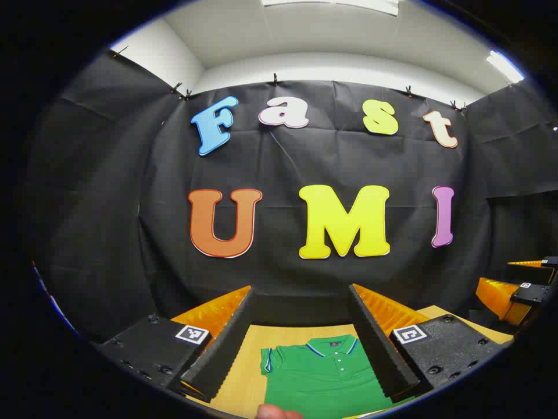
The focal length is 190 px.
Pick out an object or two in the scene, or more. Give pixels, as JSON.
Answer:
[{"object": "green polo shirt", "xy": [322, 372]}, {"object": "wooden table", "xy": [244, 378]}]

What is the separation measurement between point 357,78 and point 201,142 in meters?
0.88

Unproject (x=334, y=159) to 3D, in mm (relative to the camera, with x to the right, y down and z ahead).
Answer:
(208, -219, 667)

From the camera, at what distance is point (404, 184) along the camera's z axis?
0.60 m

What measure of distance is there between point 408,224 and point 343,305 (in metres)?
0.42

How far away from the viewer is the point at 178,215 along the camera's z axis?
0.70 meters

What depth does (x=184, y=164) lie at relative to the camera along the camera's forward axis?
749 mm

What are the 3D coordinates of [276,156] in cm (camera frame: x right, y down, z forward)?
(-1.4, -23.5, 69.9)

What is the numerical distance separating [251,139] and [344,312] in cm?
86.1

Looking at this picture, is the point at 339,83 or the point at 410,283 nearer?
the point at 410,283

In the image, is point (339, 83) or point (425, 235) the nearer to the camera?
point (425, 235)

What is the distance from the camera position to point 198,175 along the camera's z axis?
0.74 metres

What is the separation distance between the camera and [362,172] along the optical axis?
641mm

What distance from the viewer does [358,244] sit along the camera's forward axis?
0.59m

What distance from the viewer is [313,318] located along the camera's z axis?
567 mm

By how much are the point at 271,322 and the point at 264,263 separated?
10.76 inches

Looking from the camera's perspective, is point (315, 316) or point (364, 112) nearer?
point (315, 316)

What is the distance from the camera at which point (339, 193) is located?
0.64m
